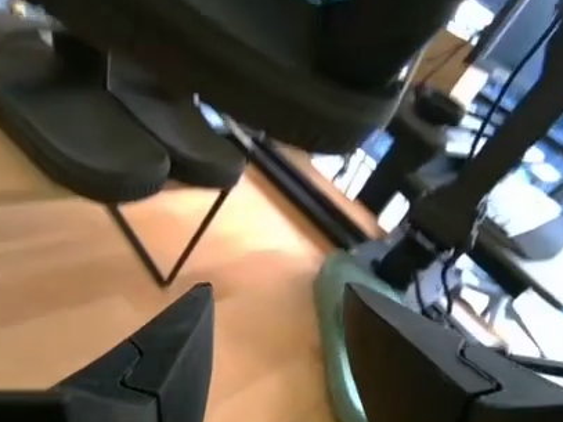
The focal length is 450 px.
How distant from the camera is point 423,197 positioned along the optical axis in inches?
23.66

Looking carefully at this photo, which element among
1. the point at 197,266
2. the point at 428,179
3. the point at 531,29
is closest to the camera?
the point at 197,266

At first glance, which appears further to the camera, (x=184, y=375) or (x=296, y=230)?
(x=296, y=230)

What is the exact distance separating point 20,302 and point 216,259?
0.231 m

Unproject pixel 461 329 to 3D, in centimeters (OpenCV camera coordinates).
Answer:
(25.0, 16.9, 65.9)

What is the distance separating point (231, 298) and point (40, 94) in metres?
0.295

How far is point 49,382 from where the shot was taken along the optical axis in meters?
0.318

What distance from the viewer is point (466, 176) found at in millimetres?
565

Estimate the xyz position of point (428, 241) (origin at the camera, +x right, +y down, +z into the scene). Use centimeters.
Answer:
(19.2, 4.1, 62.2)

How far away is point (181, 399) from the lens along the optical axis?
2.66 inches

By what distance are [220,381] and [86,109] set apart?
10.37 inches

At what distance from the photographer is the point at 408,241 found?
0.637 meters

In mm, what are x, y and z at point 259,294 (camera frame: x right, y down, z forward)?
(-28, 98, 527)

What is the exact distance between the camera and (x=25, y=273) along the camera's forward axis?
379mm

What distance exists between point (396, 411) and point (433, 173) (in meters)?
0.966

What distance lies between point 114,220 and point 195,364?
45.1 centimetres

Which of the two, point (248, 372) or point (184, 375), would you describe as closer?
point (184, 375)

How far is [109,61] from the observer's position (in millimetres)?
344

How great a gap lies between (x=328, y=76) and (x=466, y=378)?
0.131 metres

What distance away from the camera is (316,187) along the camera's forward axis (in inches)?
30.79

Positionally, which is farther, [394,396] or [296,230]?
[296,230]

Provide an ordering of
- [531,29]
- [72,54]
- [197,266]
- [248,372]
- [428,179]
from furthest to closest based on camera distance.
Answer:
[428,179] → [531,29] → [197,266] → [248,372] → [72,54]

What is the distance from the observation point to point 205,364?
0.088 metres
